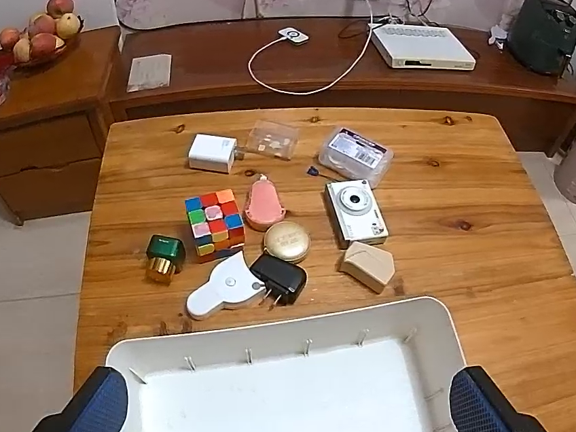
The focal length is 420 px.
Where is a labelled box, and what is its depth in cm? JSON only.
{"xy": [355, 153], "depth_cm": 53.2}
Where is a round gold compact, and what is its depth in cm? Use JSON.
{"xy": [287, 241], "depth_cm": 47.4}
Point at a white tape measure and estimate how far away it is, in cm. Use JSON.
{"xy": [219, 289], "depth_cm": 43.9}
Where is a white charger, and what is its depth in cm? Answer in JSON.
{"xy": [210, 153], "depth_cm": 52.7}
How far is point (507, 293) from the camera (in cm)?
47.4
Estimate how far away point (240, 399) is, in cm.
39.7
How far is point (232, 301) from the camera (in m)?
0.43
